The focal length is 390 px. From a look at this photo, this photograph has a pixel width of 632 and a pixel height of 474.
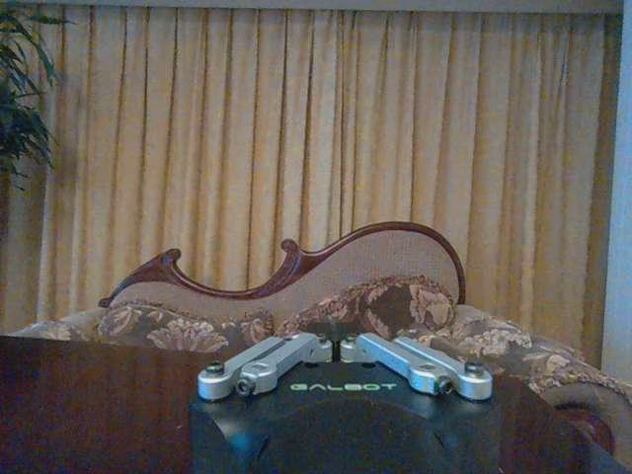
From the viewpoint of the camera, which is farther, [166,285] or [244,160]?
[244,160]

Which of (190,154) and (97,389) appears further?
(190,154)

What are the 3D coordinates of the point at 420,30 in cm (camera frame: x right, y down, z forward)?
(64.8, -125.3, 229.7)

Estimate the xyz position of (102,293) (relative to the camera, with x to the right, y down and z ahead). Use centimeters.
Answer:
(-132.4, 34.4, 243.0)

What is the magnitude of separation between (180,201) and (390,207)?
128.1 cm

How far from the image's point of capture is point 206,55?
236.2 centimetres

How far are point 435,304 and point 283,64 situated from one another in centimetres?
167.9

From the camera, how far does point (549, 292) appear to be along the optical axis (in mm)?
2253

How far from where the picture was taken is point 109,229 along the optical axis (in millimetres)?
2431

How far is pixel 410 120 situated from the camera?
2.291 m

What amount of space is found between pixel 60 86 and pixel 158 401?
266.8cm

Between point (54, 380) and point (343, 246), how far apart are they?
54.68 inches

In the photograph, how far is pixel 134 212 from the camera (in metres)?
2.422

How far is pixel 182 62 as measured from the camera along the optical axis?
2366 mm

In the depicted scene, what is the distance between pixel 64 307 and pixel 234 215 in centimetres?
125.0

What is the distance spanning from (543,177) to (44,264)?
3076 mm

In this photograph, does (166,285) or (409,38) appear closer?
(166,285)

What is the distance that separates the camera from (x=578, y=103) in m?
2.235

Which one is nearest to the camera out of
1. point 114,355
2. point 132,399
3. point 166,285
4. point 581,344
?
point 132,399

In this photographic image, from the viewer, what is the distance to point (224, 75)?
7.688ft

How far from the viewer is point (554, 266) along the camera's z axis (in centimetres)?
225.6

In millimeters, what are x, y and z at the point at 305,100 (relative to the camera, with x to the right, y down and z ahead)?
(-36, -827, 2291)

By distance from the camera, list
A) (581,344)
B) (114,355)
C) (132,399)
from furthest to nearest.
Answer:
(581,344), (114,355), (132,399)
